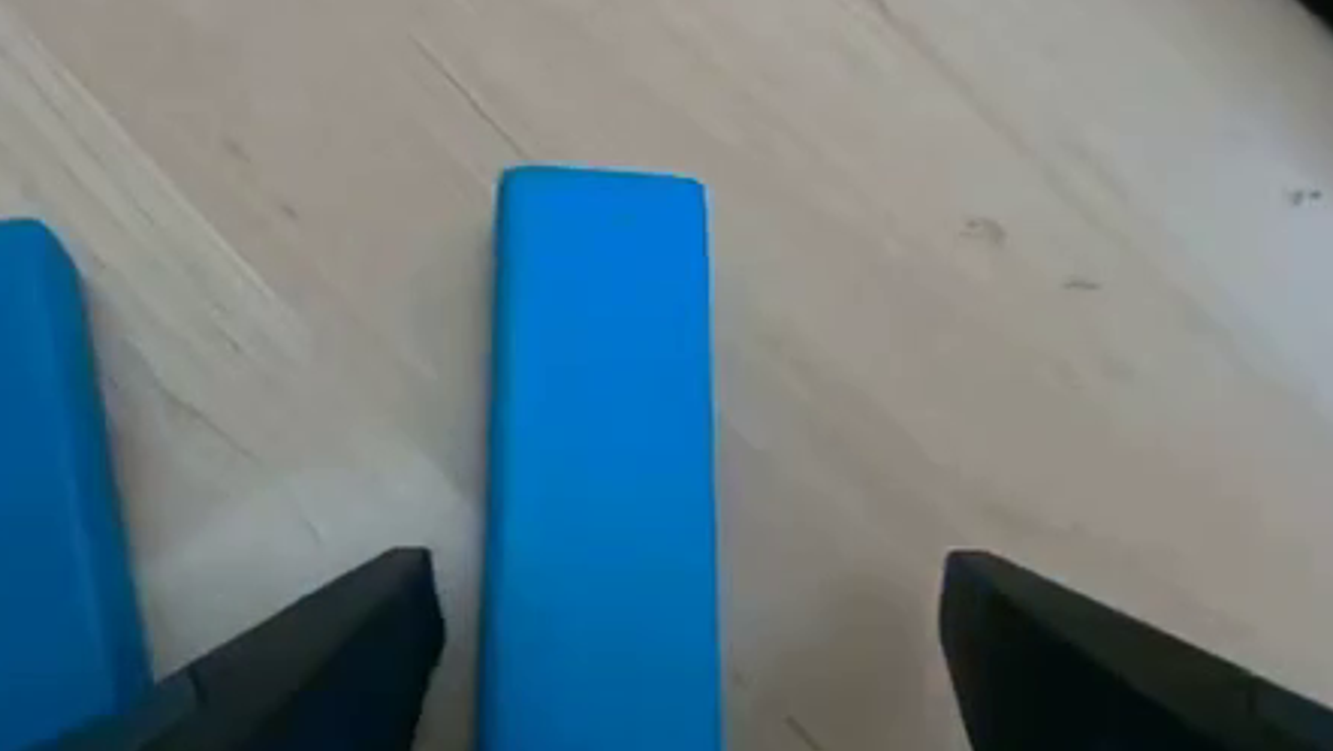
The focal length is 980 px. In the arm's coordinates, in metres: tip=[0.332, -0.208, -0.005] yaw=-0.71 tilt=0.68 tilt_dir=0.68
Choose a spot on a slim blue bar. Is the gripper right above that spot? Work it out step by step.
Slim blue bar: at (595, 511)
Spot straight below the gripper: (692, 587)
Error right in the picture ≈ -0.013 m
Error up in the picture ≈ 0.006 m
Picture right, in the arm's axes = (cos(yaw), sin(yaw)) = (cos(-0.71), sin(-0.71)) = (0.758, -0.652)
Picture up, in the arm's axes = (-sin(yaw), cos(yaw)) = (0.652, 0.758)
Move = error right × picture right + error up × picture up = -0.013 × (0.758, -0.652) + 0.006 × (0.652, 0.758) = (-0.006, 0.013) m
New position = tip + move = (0.332, -0.208) + (-0.006, 0.013) = (0.326, -0.195) m
Distance to move = √((-0.006)² + 0.013²) = 0.014 m
Lined up (within 0.02 m)? 0.014 < 0.02, so yes
